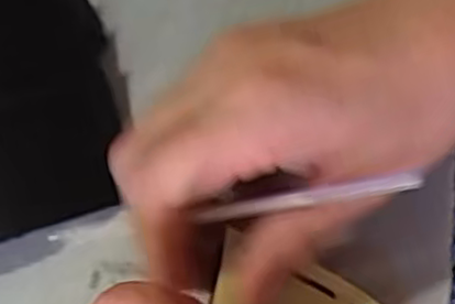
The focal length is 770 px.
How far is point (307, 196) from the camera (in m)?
0.235
